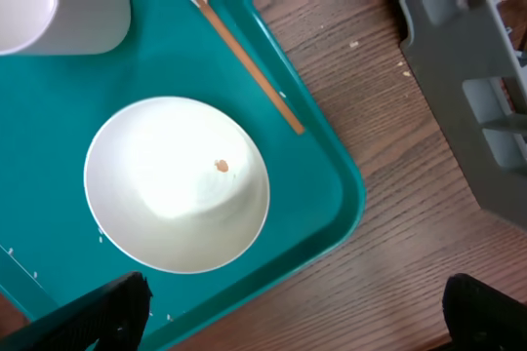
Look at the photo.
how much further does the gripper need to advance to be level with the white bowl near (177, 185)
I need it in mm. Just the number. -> 149
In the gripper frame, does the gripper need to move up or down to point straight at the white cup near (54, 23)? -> up
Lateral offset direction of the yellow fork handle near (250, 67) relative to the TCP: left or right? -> left
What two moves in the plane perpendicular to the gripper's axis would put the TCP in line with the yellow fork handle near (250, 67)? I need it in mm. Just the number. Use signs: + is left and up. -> (+34, +47)
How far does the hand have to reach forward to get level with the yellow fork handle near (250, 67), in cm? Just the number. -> 16.4
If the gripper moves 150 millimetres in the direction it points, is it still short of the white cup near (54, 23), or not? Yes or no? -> No
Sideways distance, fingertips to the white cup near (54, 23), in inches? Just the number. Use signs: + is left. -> +4.4
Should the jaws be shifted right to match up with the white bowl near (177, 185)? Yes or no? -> No
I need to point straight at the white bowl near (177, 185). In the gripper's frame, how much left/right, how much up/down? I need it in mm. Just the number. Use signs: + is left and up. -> (+94, -40)
